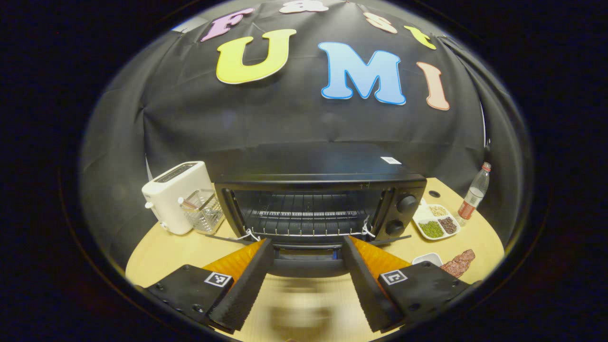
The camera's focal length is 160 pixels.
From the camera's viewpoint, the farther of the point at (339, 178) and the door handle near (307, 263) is the point at (339, 178).
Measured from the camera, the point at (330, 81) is 0.43 metres away.
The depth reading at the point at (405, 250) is 0.25 metres.
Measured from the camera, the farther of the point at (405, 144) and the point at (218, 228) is the point at (405, 144).
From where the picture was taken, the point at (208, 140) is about 0.51 metres away.
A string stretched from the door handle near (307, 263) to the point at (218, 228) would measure 0.34 metres.
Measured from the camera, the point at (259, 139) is 0.52 metres away.
